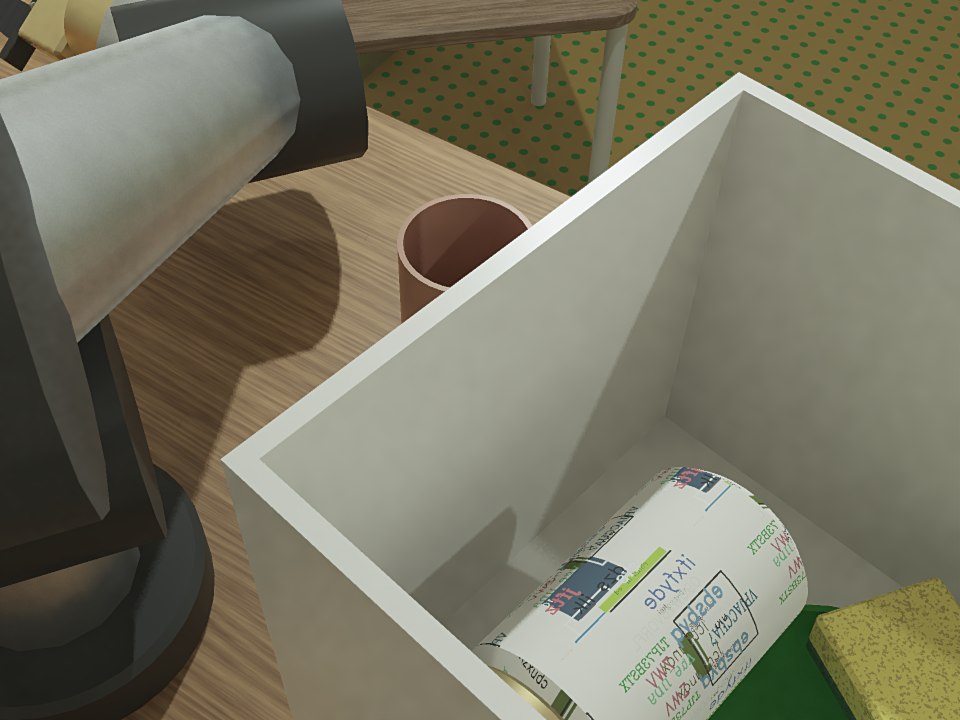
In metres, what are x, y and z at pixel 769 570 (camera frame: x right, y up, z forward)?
(0.108, -0.078, 0.429)

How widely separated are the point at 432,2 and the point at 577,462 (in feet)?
3.655

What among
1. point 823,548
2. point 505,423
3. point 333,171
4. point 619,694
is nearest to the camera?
point 619,694

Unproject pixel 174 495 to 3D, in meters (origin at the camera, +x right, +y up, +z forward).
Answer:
(-0.145, -0.064, 0.547)

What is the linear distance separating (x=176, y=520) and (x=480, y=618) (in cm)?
15.0

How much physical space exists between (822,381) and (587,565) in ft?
0.521

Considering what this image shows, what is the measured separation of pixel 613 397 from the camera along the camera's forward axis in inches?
21.34

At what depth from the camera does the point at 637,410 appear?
580mm

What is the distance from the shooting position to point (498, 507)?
510 millimetres

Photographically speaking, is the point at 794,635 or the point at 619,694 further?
the point at 794,635

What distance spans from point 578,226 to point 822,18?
2.109m

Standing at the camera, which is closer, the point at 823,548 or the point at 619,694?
the point at 619,694

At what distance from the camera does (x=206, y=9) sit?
0.598 meters

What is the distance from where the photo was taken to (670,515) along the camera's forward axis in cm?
43.6

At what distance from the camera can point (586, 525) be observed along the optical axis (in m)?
0.578

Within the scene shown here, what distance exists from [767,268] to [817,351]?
4.4 centimetres

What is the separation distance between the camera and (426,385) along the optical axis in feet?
1.288

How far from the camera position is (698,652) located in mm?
408

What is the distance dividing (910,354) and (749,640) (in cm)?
13.8

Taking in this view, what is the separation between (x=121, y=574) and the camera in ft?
1.648

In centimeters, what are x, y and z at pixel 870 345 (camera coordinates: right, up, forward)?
(16.4, 0.6, 48.3)

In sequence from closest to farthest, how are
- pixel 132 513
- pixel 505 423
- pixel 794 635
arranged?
pixel 132 513 < pixel 505 423 < pixel 794 635
